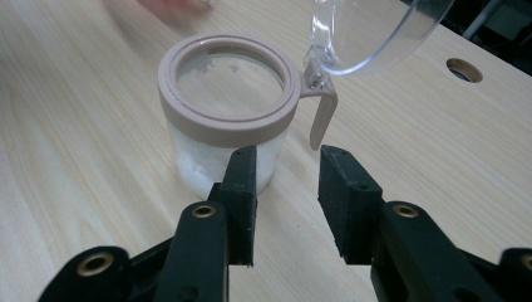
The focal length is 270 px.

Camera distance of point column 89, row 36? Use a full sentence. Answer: Point column 89, row 36 appears at a camera distance of 287 millimetres.
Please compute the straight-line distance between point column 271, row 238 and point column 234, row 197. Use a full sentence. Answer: The straight-line distance between point column 271, row 238 and point column 234, row 197 is 132 millimetres.
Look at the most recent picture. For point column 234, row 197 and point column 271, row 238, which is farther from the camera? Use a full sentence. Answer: Out of point column 234, row 197 and point column 271, row 238, the one further from the camera is point column 271, row 238.
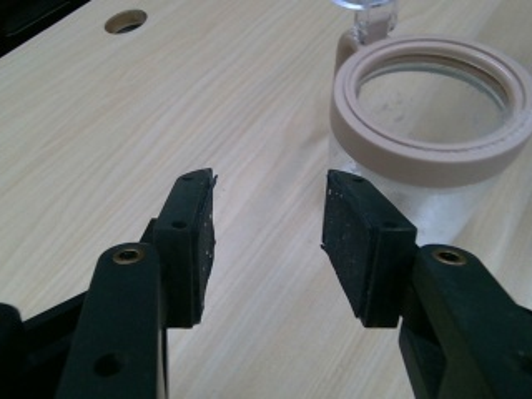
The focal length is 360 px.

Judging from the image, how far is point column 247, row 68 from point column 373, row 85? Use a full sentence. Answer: The distance of point column 247, row 68 from point column 373, row 85 is about 173 millimetres.
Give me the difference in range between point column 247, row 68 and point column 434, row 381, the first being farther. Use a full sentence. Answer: The extra depth of point column 247, row 68 over point column 434, row 381 is 256 millimetres.
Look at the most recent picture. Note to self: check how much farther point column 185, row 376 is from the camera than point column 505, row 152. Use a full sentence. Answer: The range offset of point column 185, row 376 beyond point column 505, row 152 is 48 millimetres.
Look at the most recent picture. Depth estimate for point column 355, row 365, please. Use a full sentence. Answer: Looking through the camera, point column 355, row 365 is about 182 millimetres away.
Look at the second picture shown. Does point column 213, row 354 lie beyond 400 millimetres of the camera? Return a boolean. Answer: false
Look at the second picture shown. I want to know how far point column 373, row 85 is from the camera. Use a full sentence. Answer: The z-distance from the camera to point column 373, row 85 is 177 millimetres.
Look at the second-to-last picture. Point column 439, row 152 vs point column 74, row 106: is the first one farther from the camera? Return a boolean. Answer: true
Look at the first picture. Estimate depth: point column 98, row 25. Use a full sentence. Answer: The camera is separated from point column 98, row 25 by 298 millimetres.
